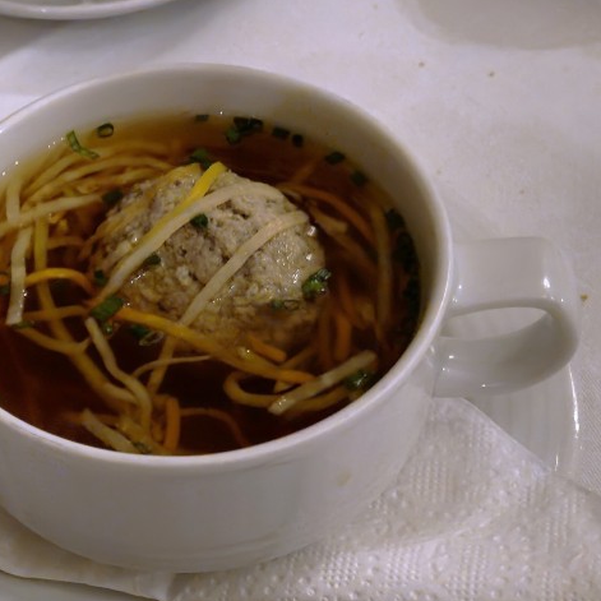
<question>the cup handle at 502,291 how wide
A: 0.5 in B: 1.0 in</question>
<answer>B</answer>
<question>Which has more distance from the camera: the cup handle at 502,291 or the brown broth at 190,383?
A: the brown broth B: the cup handle</question>
<answer>A</answer>
<question>Depth of the shredded vegetable strip at 213,346 from the viewer?
A: 29.1 in B: 10.7 in C: 17.6 in D: 48.0 in</question>
<answer>B</answer>
